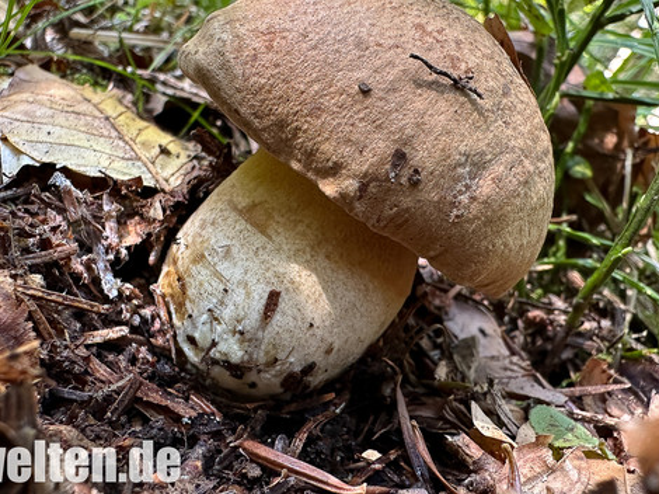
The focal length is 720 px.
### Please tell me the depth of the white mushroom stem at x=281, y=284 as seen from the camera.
0.166 metres.

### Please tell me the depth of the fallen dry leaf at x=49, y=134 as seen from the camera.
0.192 metres.

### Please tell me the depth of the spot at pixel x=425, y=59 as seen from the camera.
0.155 metres.

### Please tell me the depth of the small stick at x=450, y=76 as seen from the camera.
0.154 metres.

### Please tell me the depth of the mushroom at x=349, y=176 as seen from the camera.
0.149 metres.

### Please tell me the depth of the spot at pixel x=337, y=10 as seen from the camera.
0.157 metres.

